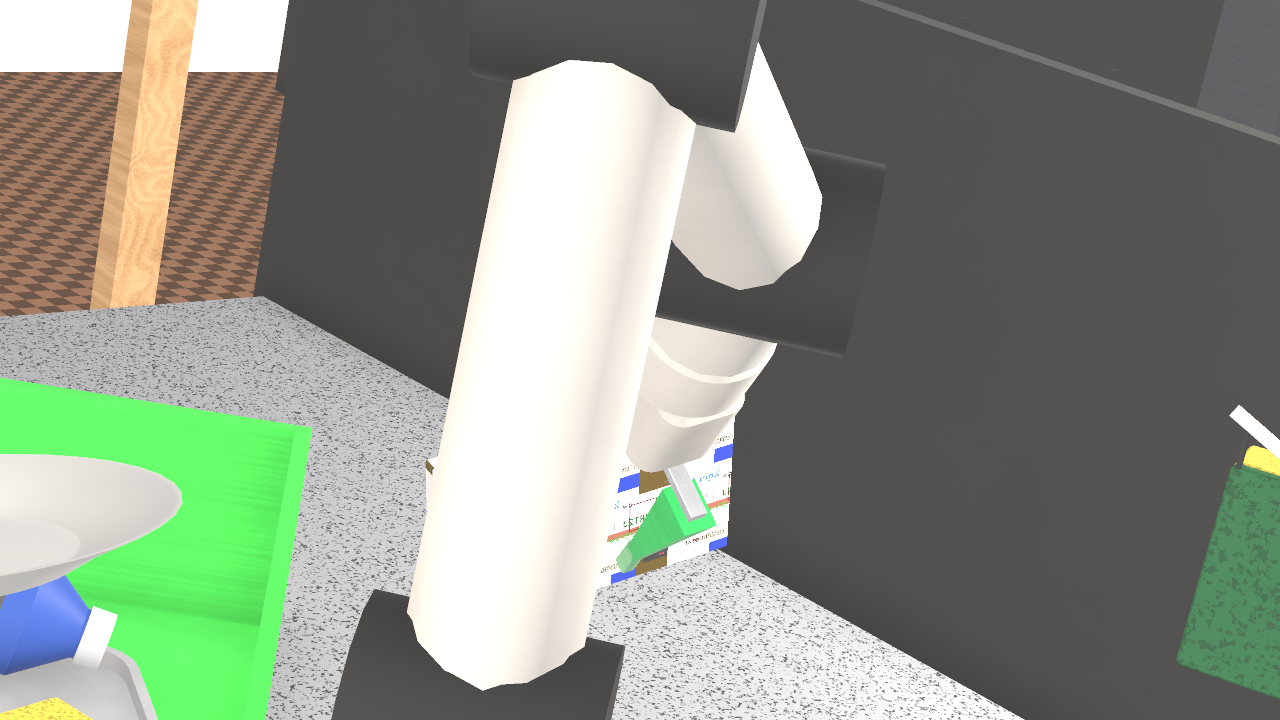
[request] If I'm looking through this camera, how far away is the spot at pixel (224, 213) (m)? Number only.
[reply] 5.43
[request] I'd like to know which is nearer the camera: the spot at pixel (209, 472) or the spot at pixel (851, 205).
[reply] spot at pixel (851, 205)
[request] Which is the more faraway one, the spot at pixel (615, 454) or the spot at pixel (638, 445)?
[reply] spot at pixel (638, 445)
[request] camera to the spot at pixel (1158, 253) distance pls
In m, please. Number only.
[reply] 1.39
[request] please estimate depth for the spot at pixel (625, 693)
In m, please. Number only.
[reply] 1.41
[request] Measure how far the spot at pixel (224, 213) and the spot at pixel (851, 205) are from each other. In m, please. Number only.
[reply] 4.47
